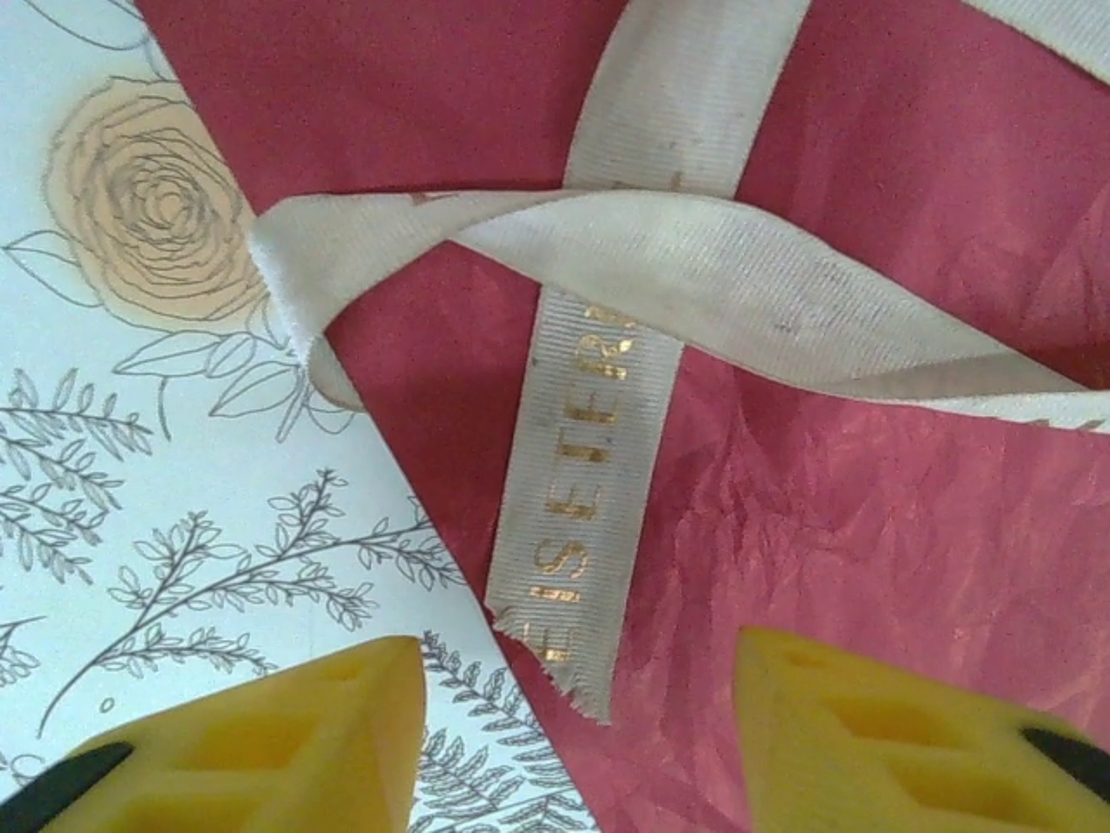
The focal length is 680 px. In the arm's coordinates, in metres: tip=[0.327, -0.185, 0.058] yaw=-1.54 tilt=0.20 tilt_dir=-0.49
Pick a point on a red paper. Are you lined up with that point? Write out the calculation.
Red paper: at (914, 538)
Spot straight below the gripper: (552, 545)
Gap right in the picture ~ 0.076 m
Gap up in the picture ~ -0.005 m
Picture right, in the arm's axes = (cos(yaw), sin(yaw)) = (cos(-1.54), sin(-1.54)) = (0.031, -1.000)
Picture up, in the arm's axes = (-sin(yaw), cos(yaw)) = (1.000, 0.031)
Move = gap right * picture right + gap up * picture up = 0.076 * (0.031, -1.000) + (-0.005) * (1.000, 0.031) = (-0.003, -0.076) m
New position = tip + move = (0.327, -0.185) + (-0.003, -0.076) = (0.324, -0.261) m
Distance to move = sqrt((-0.003)**2 + (-0.076)**2) = 0.076 m
Lined up (within 0.02 m)? 0.076 >= 0.02, so no
